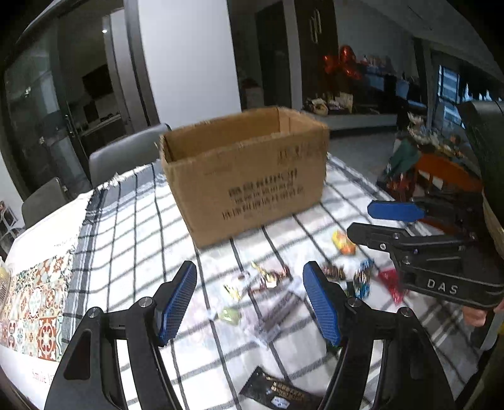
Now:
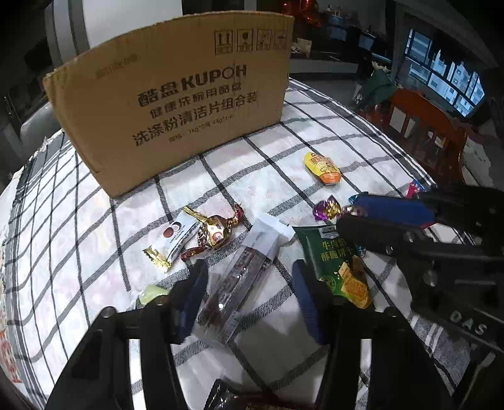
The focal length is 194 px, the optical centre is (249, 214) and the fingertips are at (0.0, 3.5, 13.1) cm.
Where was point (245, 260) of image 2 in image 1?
[287, 297]
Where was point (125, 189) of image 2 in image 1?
[208, 243]
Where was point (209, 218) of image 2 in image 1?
[268, 271]
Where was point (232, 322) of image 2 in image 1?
[274, 331]
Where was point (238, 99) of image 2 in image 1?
[291, 192]
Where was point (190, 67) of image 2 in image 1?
[262, 173]
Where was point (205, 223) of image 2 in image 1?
[265, 275]
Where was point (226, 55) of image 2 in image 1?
[284, 164]
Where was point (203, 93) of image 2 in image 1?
[268, 189]
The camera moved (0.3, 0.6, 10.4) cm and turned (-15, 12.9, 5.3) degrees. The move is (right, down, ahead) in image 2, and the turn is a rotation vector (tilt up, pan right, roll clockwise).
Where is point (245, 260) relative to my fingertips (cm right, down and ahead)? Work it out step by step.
Same point in image 1: (287, 297)
Lens distortion: too large to triangulate
Depth ≈ 13.2 cm
Right of the camera = (x - centre x) × depth / focal length = (245 - 249) × 13.2 / 194 = -0.3 cm
Down from the camera = (y - centre y) × depth / focal length = (260 - 214) × 13.2 / 194 = 3.1 cm
From the fingertips = (right, down, depth) - fingertips = (-0.3, 3.1, 13.2) - (0.0, 3.5, 13.1) = (-0.3, -0.4, 0.1) cm
Between the fingers? yes
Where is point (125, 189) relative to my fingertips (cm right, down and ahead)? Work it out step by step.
Same point in image 1: (208, 243)
Lens distortion: too large to triangulate
Depth ≈ 17.1 cm
Right of the camera ≈ -13.0 cm
Down from the camera ≈ -2.6 cm
From the fingertips = (right, down, depth) - fingertips = (-13.0, -2.6, 17.1) - (0.0, 3.5, 13.1) = (-13.0, -6.1, 4.0) cm
Between the fingers? no
